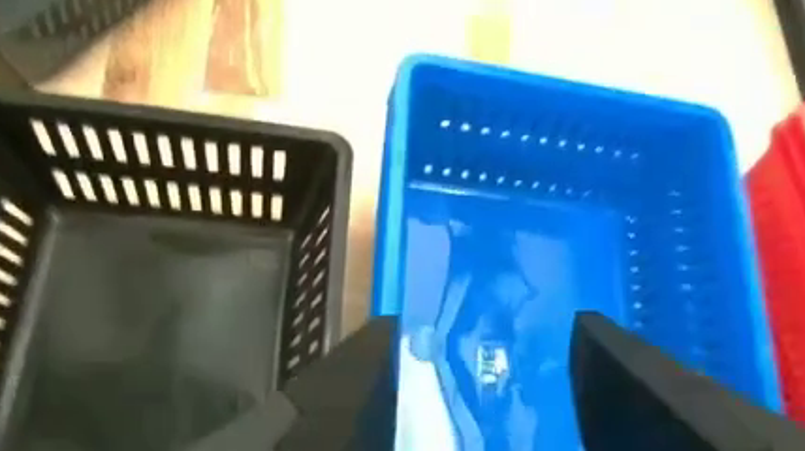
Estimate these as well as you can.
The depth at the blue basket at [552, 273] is 0.26 m.
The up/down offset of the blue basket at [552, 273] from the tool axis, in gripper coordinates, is 0.05 m down.
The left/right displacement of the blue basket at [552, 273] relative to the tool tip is 0.04 m to the right.
